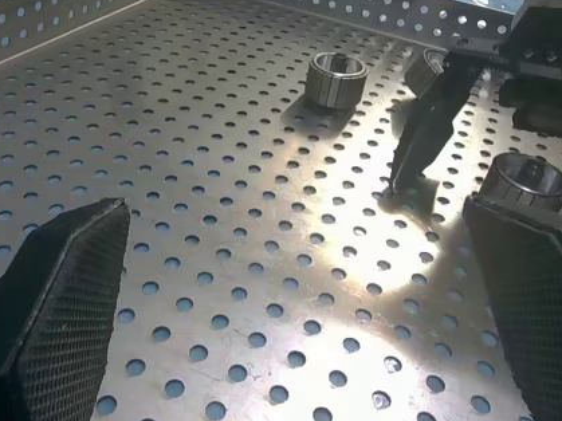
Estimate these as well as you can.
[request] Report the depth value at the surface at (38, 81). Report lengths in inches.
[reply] Approx. 11.6 inches
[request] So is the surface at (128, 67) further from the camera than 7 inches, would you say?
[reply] Yes
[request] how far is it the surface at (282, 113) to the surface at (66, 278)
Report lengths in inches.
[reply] Approx. 9.7 inches
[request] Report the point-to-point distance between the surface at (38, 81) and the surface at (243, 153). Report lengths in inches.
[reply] Approx. 5.4 inches
